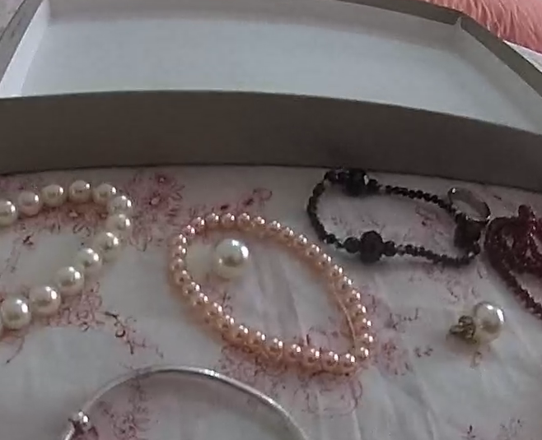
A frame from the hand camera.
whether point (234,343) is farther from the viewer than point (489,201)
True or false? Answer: false
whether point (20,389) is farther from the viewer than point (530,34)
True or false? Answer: false
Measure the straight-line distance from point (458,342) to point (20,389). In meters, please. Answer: 0.136 metres
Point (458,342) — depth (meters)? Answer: 0.157 metres
